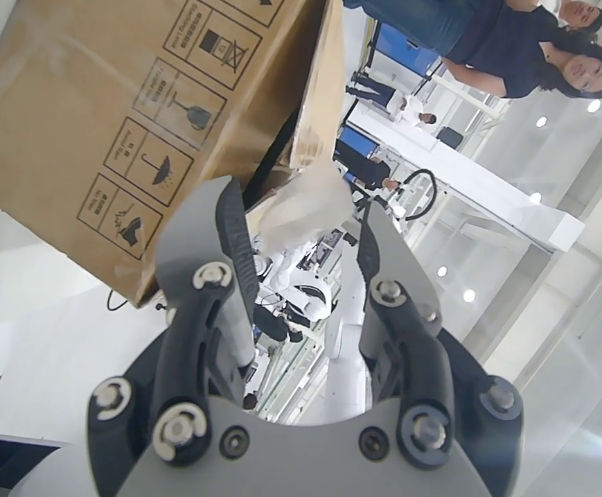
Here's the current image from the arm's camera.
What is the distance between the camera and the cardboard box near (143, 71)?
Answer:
17.6 centimetres
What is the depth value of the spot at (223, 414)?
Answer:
6.7 centimetres
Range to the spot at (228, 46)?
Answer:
16.7 centimetres
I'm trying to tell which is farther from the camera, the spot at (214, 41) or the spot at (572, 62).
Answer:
the spot at (572, 62)
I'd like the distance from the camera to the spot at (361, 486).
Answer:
5.7 centimetres
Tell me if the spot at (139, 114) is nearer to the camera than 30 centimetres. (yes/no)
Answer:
yes
